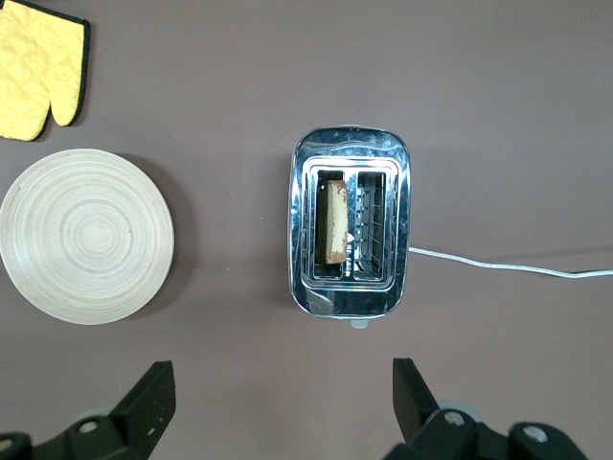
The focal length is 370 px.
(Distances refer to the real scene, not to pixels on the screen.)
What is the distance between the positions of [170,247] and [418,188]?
439 mm

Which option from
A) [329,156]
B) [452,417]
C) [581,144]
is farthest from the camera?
[581,144]

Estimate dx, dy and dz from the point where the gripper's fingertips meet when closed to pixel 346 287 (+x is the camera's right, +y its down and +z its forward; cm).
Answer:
(5.9, 1.3, 31.5)

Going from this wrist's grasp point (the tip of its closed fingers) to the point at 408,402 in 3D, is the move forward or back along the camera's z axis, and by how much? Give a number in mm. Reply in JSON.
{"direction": "back", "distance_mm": 39}

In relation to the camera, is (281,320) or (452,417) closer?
(452,417)

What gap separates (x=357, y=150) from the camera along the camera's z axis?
0.463m

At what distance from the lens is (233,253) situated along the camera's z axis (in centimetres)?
66.4

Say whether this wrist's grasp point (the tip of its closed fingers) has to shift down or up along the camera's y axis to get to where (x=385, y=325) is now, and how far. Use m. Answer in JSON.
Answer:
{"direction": "down", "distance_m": 0.109}

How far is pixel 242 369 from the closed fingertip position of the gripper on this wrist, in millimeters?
563

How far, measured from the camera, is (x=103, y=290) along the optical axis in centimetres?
65.3

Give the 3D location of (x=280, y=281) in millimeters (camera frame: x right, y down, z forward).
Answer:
(-51, 89, 665)

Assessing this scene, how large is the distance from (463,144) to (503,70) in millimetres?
139

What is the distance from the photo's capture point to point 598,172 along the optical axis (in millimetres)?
632

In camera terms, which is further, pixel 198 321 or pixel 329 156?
pixel 198 321

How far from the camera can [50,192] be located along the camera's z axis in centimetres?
63.3

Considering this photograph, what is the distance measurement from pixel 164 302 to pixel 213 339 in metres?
0.113

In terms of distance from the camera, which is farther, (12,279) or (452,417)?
(12,279)

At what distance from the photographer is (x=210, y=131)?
646 millimetres

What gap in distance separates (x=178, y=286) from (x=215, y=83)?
364 millimetres

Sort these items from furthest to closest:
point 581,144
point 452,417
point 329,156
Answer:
point 581,144
point 329,156
point 452,417

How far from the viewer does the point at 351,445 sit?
68.7 cm

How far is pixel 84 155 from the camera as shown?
623mm

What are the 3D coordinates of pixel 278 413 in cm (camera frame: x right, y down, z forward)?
(-5.7, 33.8, 68.6)

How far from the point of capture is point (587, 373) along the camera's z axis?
66.3cm

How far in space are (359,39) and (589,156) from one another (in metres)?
0.442

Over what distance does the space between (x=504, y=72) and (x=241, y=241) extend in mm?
537

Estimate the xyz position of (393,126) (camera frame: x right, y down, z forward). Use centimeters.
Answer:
(14.5, -18.0, 63.6)
